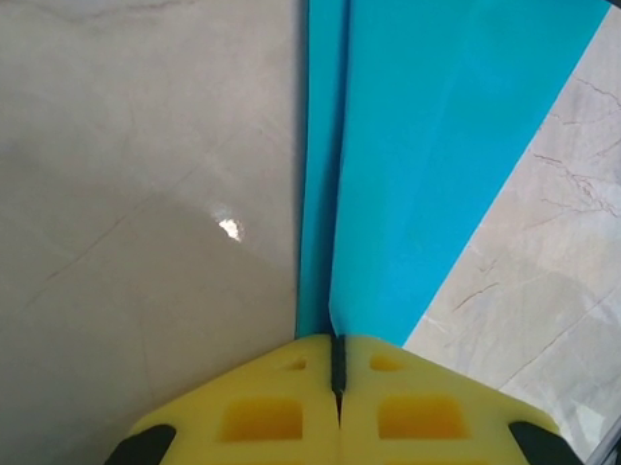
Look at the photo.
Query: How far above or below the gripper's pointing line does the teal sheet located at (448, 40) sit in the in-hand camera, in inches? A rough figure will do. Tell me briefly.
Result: 2 inches up relative to the gripper axis.
